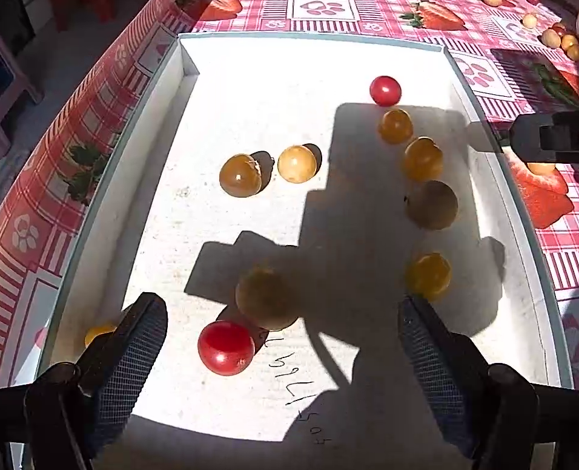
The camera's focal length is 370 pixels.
hey which is further back, pixel x=8, y=62 or pixel x=218, y=332 Answer: Pixel x=8, y=62.
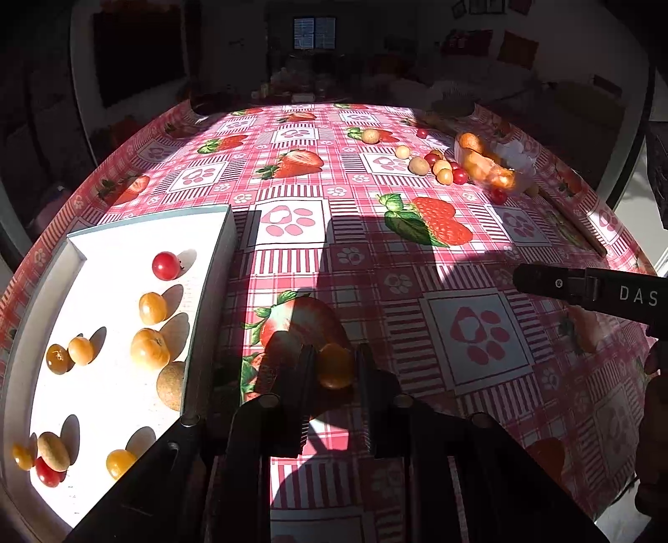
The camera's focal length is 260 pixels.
hey which is further back, pixel x=521, y=410 or pixel x=405, y=123 Answer: Pixel x=405, y=123.
